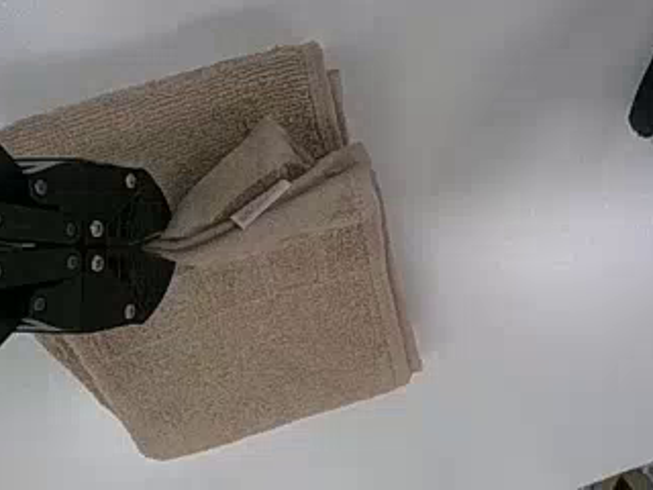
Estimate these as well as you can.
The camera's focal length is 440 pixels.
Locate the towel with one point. <260, 335>
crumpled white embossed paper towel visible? no
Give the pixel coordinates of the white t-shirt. white t-shirt not found
